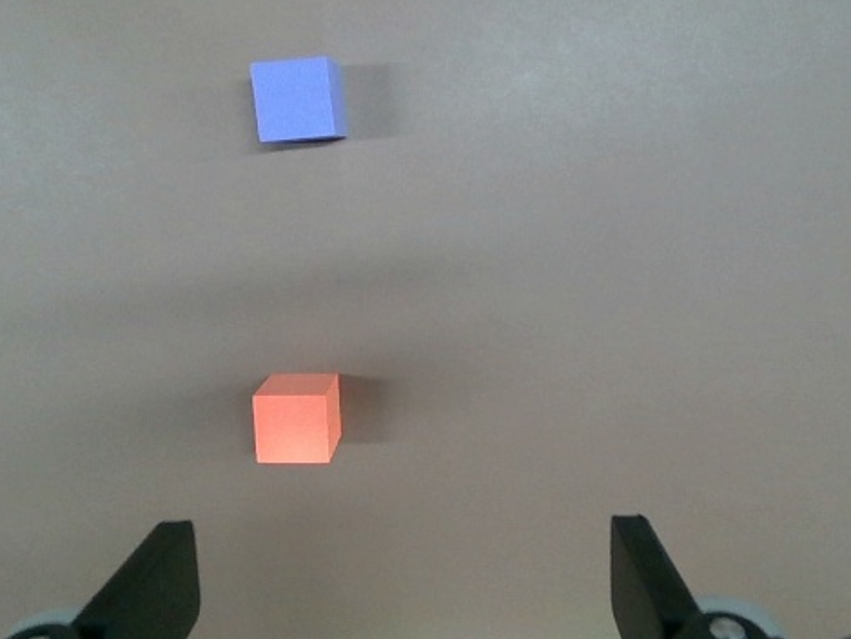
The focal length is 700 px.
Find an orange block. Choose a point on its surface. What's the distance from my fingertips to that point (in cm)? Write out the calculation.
Where the fingertips would meet: at (404, 529), depth ≈ 16.4 cm
Orange block: at (298, 418), depth ≈ 58.3 cm
Ahead = object depth - fingertip depth = 58.3 - 16.4 = 41.9 cm
Right of the fingertips ≈ -11.6 cm
Down from the fingertips ≈ 6.1 cm
Straight-line distance = √(ahead² + right² + down²) = √(41.9² + (-11.6)² + 6.1²) = 43.9 cm
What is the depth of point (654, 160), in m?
0.593
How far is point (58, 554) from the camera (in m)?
0.675
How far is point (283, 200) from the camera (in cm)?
60.8
